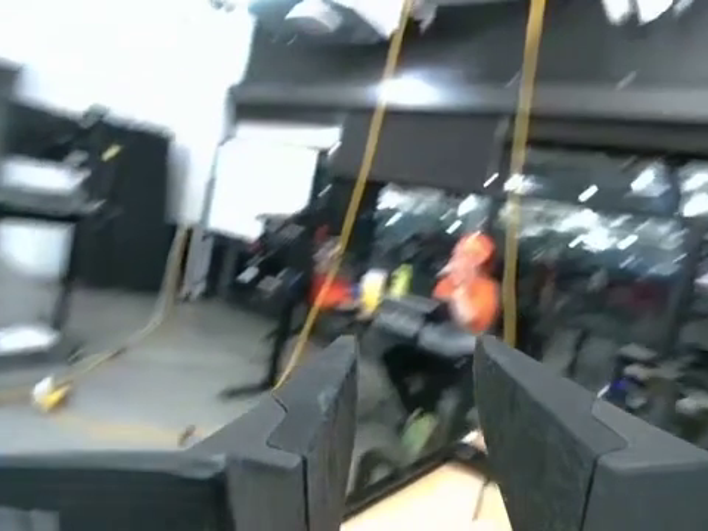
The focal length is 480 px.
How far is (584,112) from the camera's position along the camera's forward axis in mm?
2978

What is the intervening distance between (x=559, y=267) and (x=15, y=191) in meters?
3.45

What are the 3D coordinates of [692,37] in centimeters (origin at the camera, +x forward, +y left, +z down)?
(269.6, -196.9, -132.6)

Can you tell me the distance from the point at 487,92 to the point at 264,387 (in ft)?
8.86

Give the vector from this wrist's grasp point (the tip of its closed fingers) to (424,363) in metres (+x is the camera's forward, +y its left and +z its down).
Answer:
(2.411, -0.359, 0.501)

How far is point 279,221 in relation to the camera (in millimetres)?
3386

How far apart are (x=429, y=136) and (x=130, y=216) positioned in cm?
254.3

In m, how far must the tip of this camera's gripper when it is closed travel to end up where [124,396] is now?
3.25

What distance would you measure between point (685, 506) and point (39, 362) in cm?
370.3

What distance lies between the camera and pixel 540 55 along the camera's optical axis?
317.3cm

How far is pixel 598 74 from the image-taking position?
296.5cm

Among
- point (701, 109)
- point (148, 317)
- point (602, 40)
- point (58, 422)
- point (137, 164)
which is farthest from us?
point (148, 317)

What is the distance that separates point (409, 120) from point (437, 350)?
204.1 cm

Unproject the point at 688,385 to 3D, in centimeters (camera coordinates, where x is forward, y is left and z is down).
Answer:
(49.5, -35.9, 12.9)

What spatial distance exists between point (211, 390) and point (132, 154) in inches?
80.49

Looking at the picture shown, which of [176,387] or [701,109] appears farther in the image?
[176,387]

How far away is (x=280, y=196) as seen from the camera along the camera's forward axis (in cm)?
368.1

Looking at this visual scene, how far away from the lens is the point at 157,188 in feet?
13.54

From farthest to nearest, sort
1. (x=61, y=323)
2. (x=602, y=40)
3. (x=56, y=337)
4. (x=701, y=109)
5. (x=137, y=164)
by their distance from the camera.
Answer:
(x=137, y=164), (x=61, y=323), (x=56, y=337), (x=602, y=40), (x=701, y=109)

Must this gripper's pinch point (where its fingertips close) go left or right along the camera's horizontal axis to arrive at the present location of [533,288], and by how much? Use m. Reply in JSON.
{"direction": "right", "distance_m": 1.190}

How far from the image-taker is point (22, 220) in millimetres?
2994

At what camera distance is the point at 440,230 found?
345.0 cm

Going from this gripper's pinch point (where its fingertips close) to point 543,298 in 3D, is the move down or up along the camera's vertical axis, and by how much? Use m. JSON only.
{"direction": "down", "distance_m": 0.201}

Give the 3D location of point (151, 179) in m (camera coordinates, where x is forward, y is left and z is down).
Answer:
(4.076, 1.707, -0.726)

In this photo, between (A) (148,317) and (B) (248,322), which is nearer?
(A) (148,317)

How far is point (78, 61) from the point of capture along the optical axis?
3.59m

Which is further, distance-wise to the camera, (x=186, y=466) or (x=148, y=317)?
(x=148, y=317)
